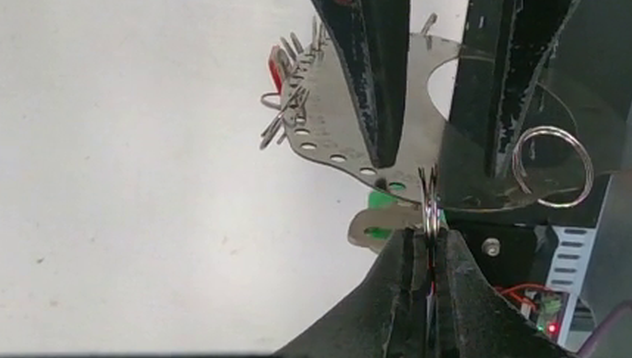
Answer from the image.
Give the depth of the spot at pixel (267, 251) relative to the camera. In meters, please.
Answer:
0.481
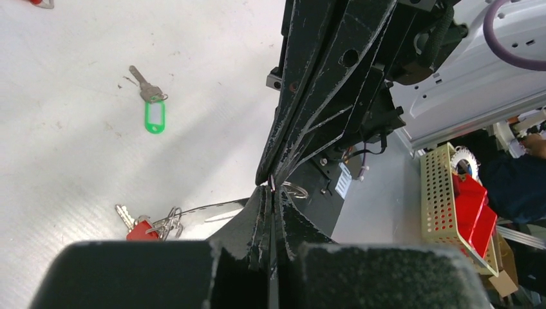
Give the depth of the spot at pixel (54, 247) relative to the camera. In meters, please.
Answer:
0.233
